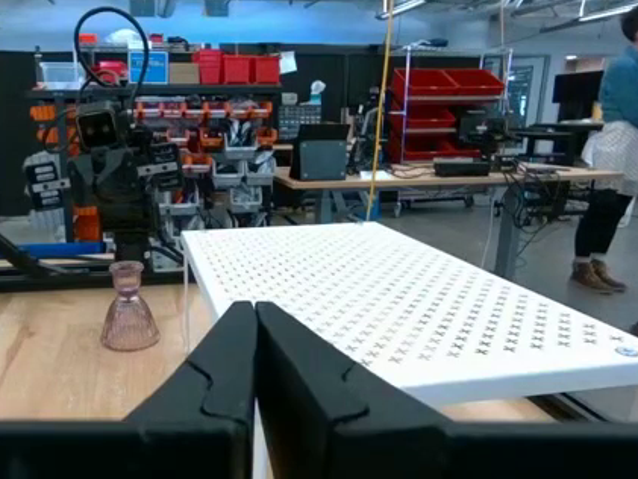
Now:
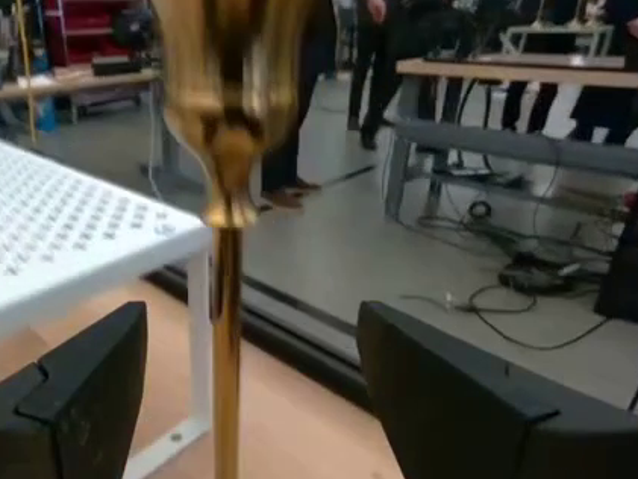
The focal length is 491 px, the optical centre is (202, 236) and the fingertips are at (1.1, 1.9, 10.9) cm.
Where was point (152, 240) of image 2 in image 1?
[614, 357]
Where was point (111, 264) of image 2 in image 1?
[580, 371]
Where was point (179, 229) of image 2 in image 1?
out of view
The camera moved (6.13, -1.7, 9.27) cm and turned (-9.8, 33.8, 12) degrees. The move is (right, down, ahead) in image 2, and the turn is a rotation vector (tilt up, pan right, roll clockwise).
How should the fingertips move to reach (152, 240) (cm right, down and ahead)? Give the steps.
Match in image 1: (614, 357)
Lens distortion: small
Without the rotation = (614, 357) rotated by (9.8, -33.8, -12) degrees = (258, 211)
Shift in x = 258 - 152 = 106 px
Pixels from centre = 258 - 202 = 56 px
Depth = (focal length · move right - pixels from centre · move ahead) / shift = (491 · 6.13 - 56 · 9.27) / 106 = (3009.83 - 519.12) / 106 = 2490.71 / 106 = 23.5 cm
Right of the camera = (x - centre x) · depth / focal length = (152 - 202) · 23.5 / 491 = -2.4 cm
Down from the camera = (y - centre y) · depth / focal length = (240 - 236) · 23.5 / 491 = 0.2 cm
From the fingertips = (right, down, depth) - fingertips = (-2.4, 0.2, 23.5) - (1.1, 1.9, 10.9) = (-3.5, -1.7, 12.6) cm
Between the fingers? no
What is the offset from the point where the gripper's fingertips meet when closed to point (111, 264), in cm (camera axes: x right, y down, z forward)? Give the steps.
Match in image 1: (580, 371)
Lens distortion: small
Without the rotation = (580, 371) rotated by (9.8, -33.8, -12) degrees = (239, 228)
Shift in x = 239 - 111 = 128 px
Pixels from centre = 239 - 202 = 37 px
Depth = (focal length · move right - pixels from centre · move ahead) / shift = (491 · 6.13 - 37 · 9.27) / 128 = (3009.83 - 342.99) / 128 = 2666.84 / 128 = 20.8 cm
Right of the camera = (x - centre x) · depth / focal length = (111 - 202) · 20.8 / 491 = -3.9 cm
Down from the camera = (y - centre y) · depth / focal length = (264 - 236) · 20.8 / 491 = 1.2 cm
From the fingertips = (right, down, depth) - fingertips = (-3.9, 1.2, 20.8) - (1.1, 1.9, 10.9) = (-5.0, -0.7, 9.9) cm
Between the fingers? no
